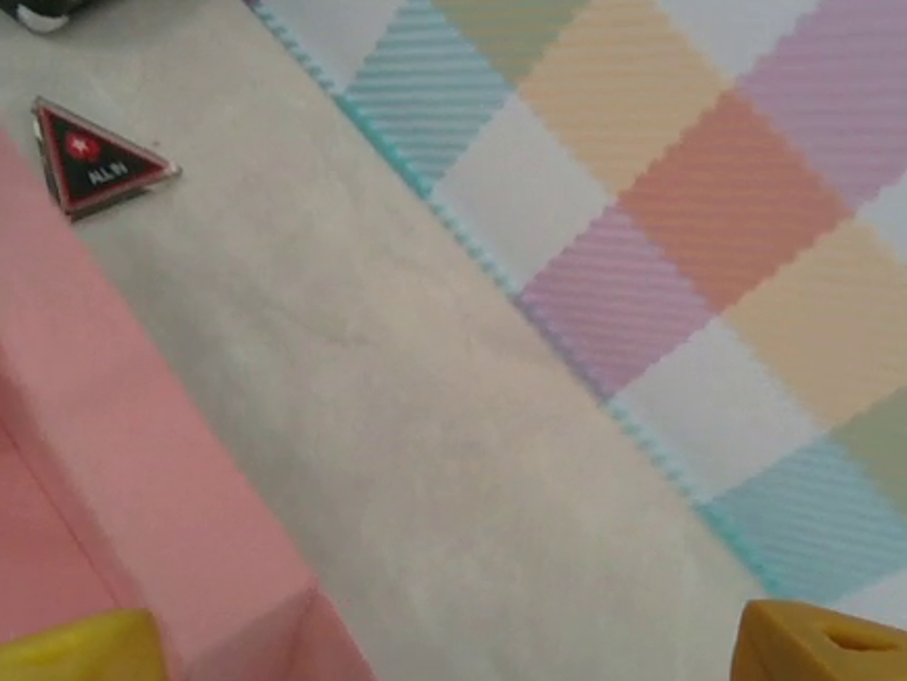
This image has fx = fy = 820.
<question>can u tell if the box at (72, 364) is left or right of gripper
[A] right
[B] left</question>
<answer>B</answer>
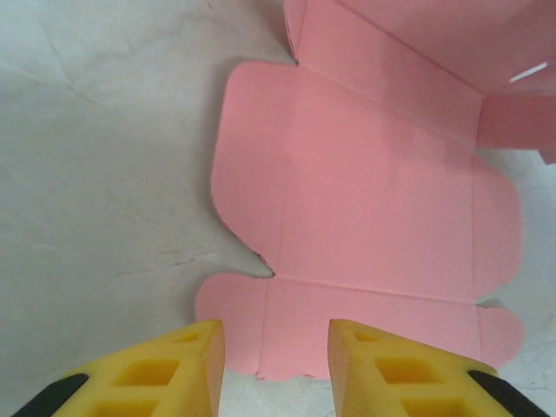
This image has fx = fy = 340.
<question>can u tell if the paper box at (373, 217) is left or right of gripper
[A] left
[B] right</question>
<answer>B</answer>
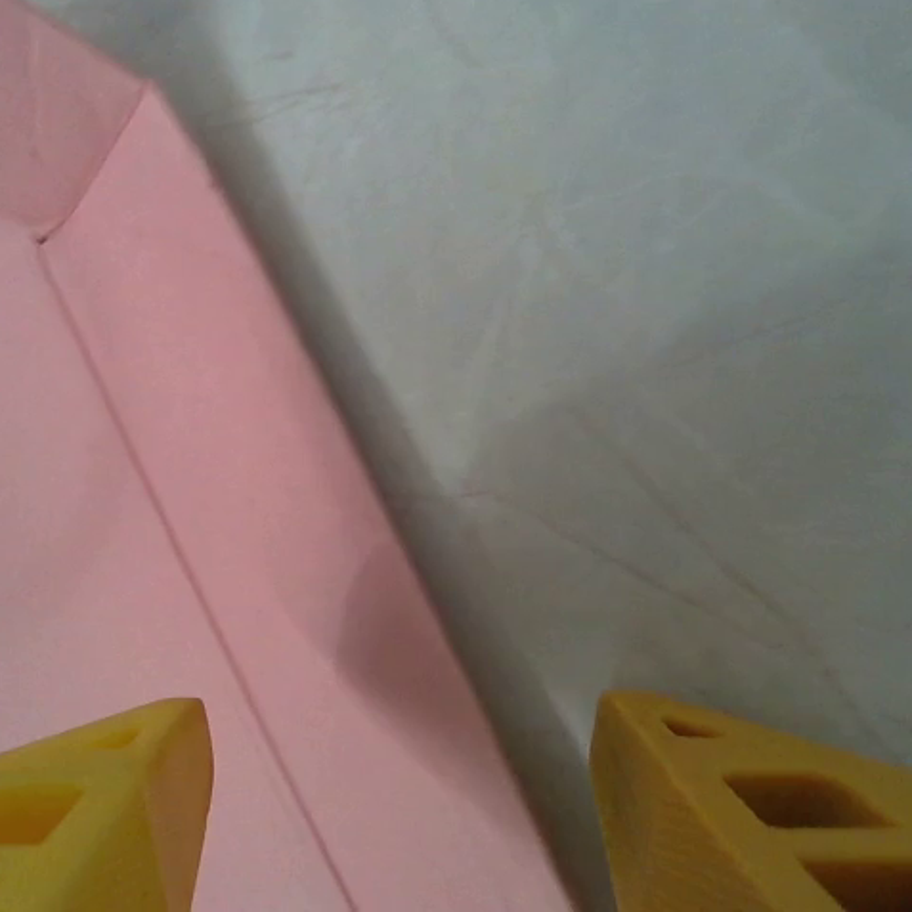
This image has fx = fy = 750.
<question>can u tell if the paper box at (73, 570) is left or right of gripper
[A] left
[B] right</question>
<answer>A</answer>
